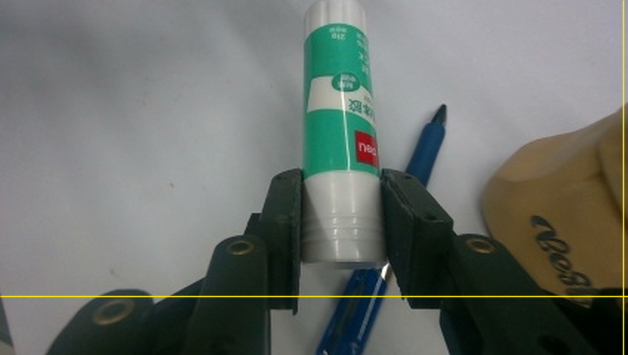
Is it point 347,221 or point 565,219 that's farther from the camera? Point 565,219.
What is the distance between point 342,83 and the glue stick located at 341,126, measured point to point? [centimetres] 1.3 centimetres.
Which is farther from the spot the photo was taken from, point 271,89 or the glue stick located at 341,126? Point 271,89.
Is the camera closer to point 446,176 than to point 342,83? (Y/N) N.
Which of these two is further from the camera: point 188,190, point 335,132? Point 188,190.
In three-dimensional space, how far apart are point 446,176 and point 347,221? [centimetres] 9.6 centimetres.
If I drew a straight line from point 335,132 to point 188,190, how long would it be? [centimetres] 8.9 centimetres.
